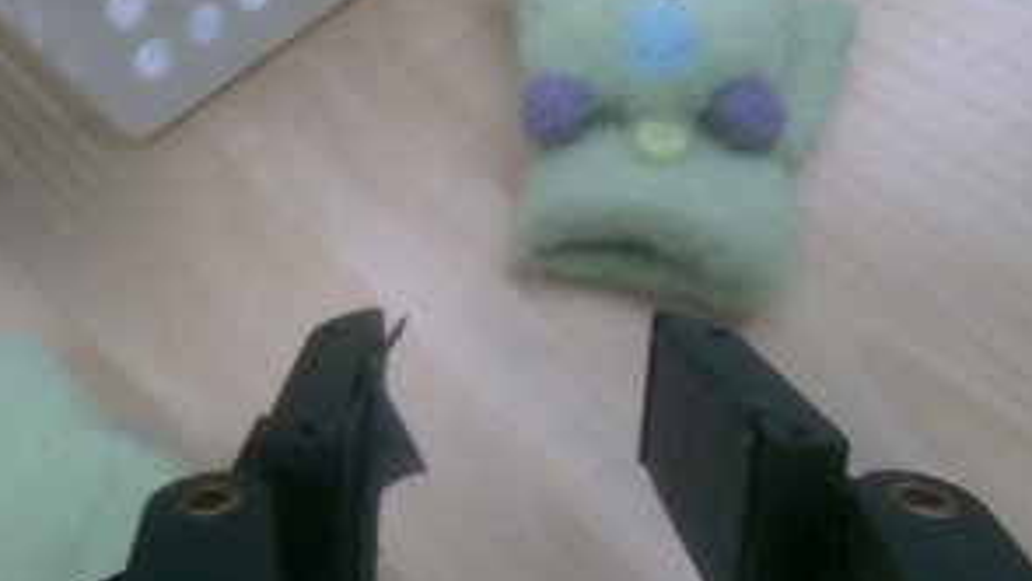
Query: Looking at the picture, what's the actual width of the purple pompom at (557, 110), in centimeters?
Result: The width of the purple pompom at (557, 110) is 1.5 cm.
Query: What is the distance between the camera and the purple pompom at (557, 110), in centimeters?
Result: The depth of the purple pompom at (557, 110) is 16.5 cm.
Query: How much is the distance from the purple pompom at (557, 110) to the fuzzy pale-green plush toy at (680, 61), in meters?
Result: The straight-line distance between the purple pompom at (557, 110) and the fuzzy pale-green plush toy at (680, 61) is 0.029 m.
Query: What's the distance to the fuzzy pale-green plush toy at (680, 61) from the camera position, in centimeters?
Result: From the viewpoint of this photo, the fuzzy pale-green plush toy at (680, 61) is 16.5 cm away.
